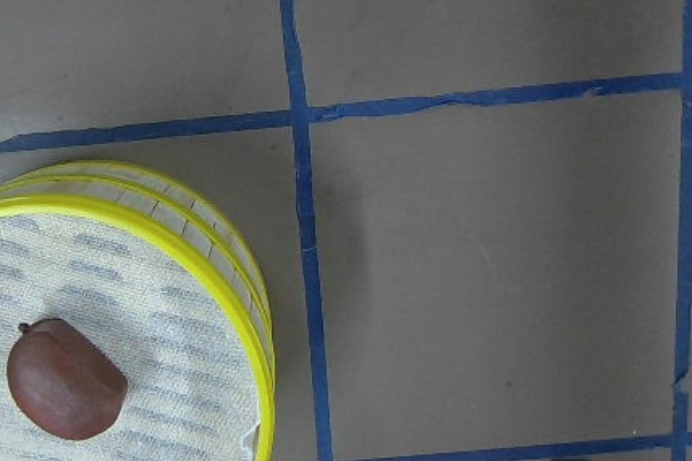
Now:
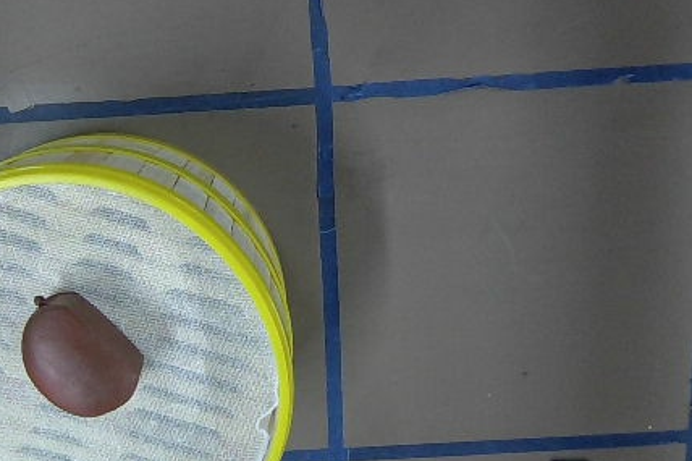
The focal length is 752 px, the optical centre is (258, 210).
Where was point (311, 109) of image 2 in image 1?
[288, 130]
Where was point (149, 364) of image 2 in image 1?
[134, 387]
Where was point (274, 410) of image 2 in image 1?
[256, 427]
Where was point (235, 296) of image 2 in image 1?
[215, 318]
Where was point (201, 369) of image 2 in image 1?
[184, 390]
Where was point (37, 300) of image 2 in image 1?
[22, 326]
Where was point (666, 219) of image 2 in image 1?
[641, 227]
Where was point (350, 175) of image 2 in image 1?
[328, 194]
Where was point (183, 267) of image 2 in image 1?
[164, 291]
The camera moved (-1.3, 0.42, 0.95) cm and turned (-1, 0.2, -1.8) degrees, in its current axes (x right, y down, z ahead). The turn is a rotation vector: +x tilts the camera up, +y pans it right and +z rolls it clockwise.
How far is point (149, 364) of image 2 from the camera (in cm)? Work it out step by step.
Same point in image 1: (134, 387)
Lens distortion: small
Corrected for the turn = (134, 387) rotated by (1, -0.2, 1.8) degrees = (127, 369)
Parallax in x = 127 - 149 = -22 px
Pixels from centre = 127 - 258 = -131 px
Depth = (focal length * move right - pixels from centre * move ahead) / parallax = (752 * (-1.3) - (-131) * 0.95) / (-22) = (-977.6 - (-124.45)) / (-22) = -853.15 / (-22) = 38.8 cm
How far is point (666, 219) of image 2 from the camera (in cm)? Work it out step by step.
Same point in image 1: (641, 227)
Lens distortion: small
Corrected for the turn = (641, 227) rotated by (1, -0.2, 1.8) degrees = (637, 226)
Parallax in x = 637 - 666 = -29 px
Pixels from centre = 637 - 258 = 379 px
Depth = (focal length * move right - pixels from centre * move ahead) / parallax = (752 * (-1.3) - 379 * 0.95) / (-29) = (-977.6 - 360.05) / (-29) = -1337.65 / (-29) = 46.1 cm
